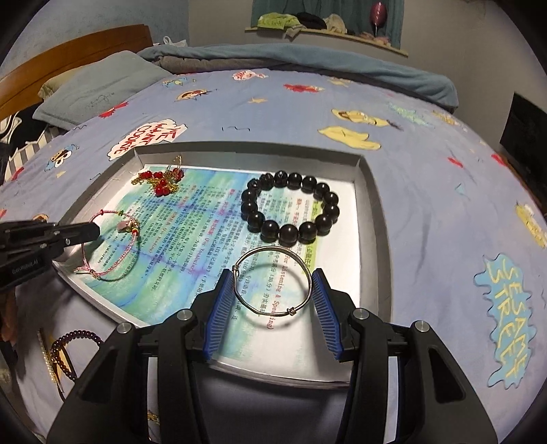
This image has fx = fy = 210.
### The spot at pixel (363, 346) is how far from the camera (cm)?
Its depth is about 5.8 centimetres.

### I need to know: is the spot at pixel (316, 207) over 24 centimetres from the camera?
no

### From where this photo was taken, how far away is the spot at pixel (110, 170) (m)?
I'd say 0.207 metres.

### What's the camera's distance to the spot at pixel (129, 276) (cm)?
13.8 centimetres or so.

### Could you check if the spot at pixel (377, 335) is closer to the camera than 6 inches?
yes

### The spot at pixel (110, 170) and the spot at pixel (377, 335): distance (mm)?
Somewhere around 306 millimetres.

